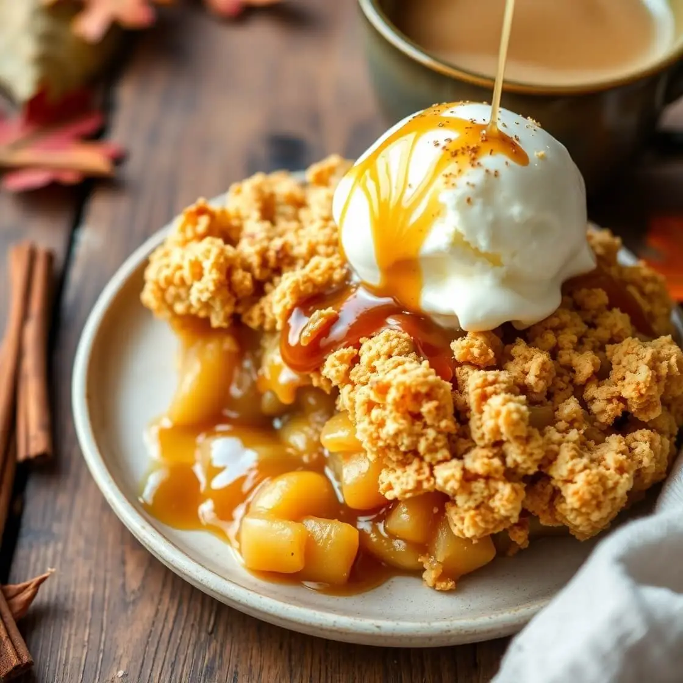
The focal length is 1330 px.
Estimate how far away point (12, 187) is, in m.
0.437
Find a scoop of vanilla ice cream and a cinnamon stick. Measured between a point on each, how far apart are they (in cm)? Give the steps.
Scoop of vanilla ice cream: pixel (482, 225), depth ≈ 31.3 cm
Cinnamon stick: pixel (35, 367), depth ≈ 38.2 cm
Difference in the image plane ≈ 12.6 cm
Depth difference = 38.2 - 31.3 = 6.9 cm
Total distance = √(difference in the image plane² + depth difference²) = √(12.6² + 6.9²) = 14.4 cm
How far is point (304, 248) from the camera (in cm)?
34.4
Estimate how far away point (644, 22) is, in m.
0.411
